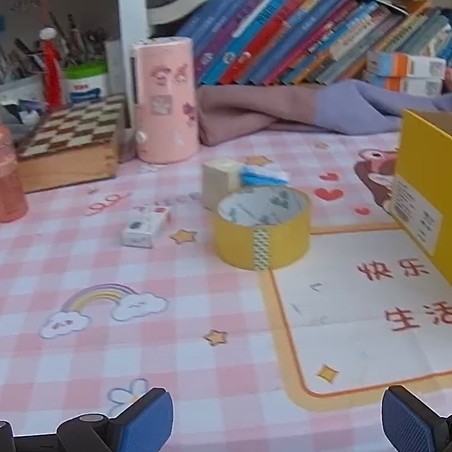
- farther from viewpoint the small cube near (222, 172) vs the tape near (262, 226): the small cube
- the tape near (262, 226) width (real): 8.3 cm
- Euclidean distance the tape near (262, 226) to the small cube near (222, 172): 10.0 cm
